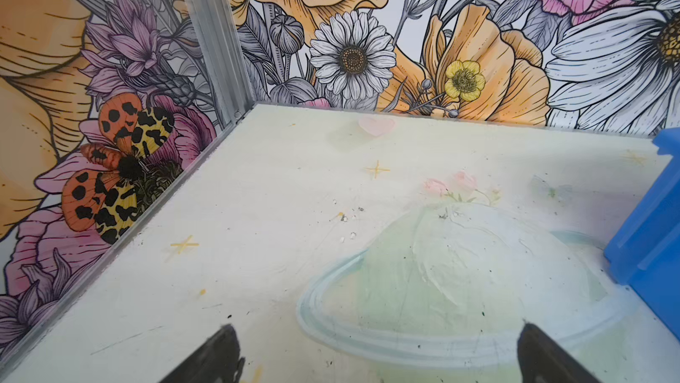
Q1. How far would my fingertips travel in a straight line to get to the printed butterfly at (99, 196)?
1: 1497mm
2: 335mm
3: 708mm
A1. 2

